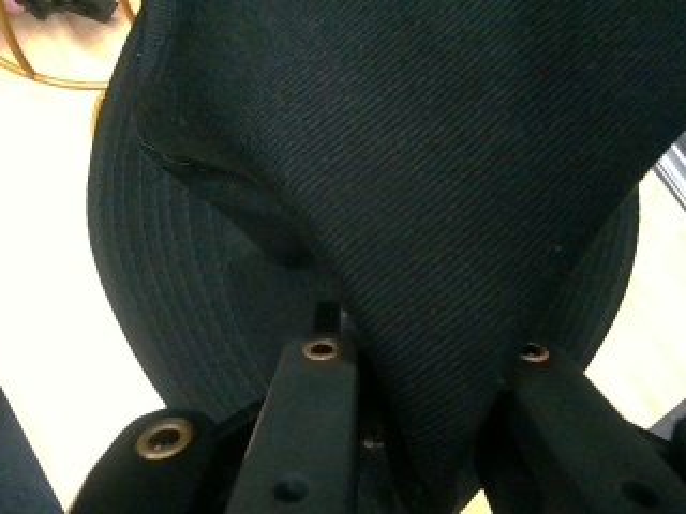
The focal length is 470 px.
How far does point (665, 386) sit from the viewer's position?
1.350 feet

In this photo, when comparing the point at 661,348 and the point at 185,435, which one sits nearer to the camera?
the point at 185,435

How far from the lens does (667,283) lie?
434 millimetres

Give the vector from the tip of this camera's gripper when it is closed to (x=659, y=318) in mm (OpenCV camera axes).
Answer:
(283, 50, 313)

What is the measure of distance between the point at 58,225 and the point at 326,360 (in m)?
0.405

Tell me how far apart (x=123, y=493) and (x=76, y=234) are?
40.6 cm

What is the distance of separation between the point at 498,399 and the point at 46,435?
40.4 cm

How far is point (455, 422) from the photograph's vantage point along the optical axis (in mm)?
73

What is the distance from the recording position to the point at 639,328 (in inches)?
16.58

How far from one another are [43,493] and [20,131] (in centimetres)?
30.6

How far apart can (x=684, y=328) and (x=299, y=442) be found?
491 millimetres

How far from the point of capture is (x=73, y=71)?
43.0 centimetres

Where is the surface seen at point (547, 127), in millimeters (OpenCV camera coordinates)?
(30, -19, 67)

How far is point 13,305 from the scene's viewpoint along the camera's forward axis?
0.383m

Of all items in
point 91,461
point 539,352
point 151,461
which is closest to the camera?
point 151,461

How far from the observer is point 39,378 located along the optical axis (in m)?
0.373

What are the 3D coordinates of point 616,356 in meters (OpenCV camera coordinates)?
(0.247, 0.090, 0.414)

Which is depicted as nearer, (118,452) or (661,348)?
(118,452)

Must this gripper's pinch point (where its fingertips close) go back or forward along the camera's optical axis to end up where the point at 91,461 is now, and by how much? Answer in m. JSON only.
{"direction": "forward", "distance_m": 0.251}

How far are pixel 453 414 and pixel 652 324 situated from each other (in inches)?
17.44

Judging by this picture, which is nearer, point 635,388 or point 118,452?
point 118,452

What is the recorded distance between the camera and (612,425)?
0.199 ft

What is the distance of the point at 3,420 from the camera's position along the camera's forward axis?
15.10 inches

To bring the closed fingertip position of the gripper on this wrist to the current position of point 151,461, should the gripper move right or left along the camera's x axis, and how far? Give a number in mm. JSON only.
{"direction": "left", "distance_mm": 34}

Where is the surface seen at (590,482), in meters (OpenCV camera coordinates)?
(0.028, 0.025, 0.051)

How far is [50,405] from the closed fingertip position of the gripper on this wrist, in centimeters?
36.9

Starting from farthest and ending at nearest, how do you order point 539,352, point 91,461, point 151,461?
1. point 91,461
2. point 539,352
3. point 151,461
